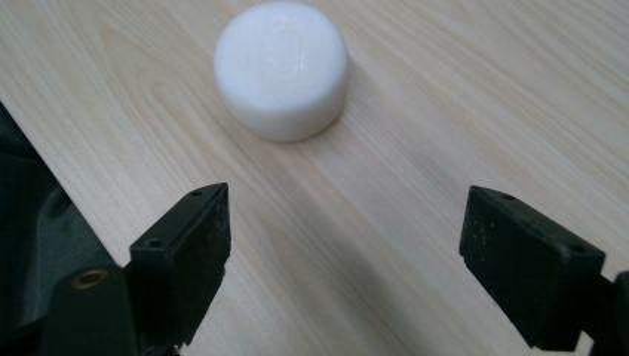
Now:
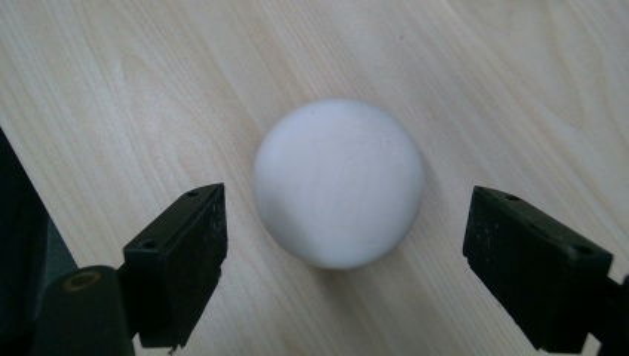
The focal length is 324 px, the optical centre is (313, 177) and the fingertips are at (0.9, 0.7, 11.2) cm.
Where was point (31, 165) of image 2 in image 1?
[36, 134]
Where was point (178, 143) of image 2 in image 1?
[153, 85]
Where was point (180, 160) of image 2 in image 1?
[157, 98]
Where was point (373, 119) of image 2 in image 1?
[295, 7]
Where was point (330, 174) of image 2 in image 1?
[271, 47]
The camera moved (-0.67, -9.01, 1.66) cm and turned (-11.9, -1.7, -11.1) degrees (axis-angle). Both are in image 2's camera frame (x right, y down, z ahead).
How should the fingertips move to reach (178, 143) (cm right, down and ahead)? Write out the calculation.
Match in image 1: (153, 85)
Lens distortion: small
Without the rotation = (153, 85) rotated by (11.9, 1.7, 11.1) degrees = (179, -23)
Parallax in y = -23 - 143 = -166 px
Pixels from centre = -23 - 177 = -200 px
Depth = (focal length * move down - pixels from centre * move ahead) / parallax = (324 * (-9.01) - (-200) * 1.66) / (-166) = (-2919.24 - (-332)) / (-166) = -2587.24 / (-166) = 15.6 cm
Right of the camera = (x - centre x) * depth / focal length = (178 - 313) * 15.6 / 324 = -6.5 cm
Down from the camera = (y - centre y) * depth / focal length = (143 - 177) * 15.6 / 324 = -1.6 cm
Offset = (right, down, depth) - fingertips = (-6.5, -1.6, 15.6) - (0.9, 0.7, 11.2) = (-7.4, -2.3, 4.4) cm
Between the fingers? no
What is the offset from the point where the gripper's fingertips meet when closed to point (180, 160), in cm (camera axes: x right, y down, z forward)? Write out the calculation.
Match in image 1: (157, 98)
Lens distortion: small
Without the rotation = (157, 98) rotated by (11.9, 1.7, 11.1) degrees = (182, -7)
Parallax in y = -7 - 160 = -167 px
Pixels from centre = -7 - 177 = -184 px
Depth = (focal length * move down - pixels from centre * move ahead) / parallax = (324 * (-9.01) - (-184) * 1.66) / (-167) = (-2919.24 - (-305.44)) / (-167) = -2613.8 / (-167) = 15.7 cm
Right of the camera = (x - centre x) * depth / focal length = (180 - 313) * 15.7 / 324 = -6.4 cm
Down from the camera = (y - centre y) * depth / focal length = (160 - 177) * 15.7 / 324 = -0.8 cm
Offset = (right, down, depth) - fingertips = (-6.4, -0.8, 15.7) - (0.9, 0.7, 11.2) = (-7.3, -1.5, 4.5) cm
Between the fingers? no
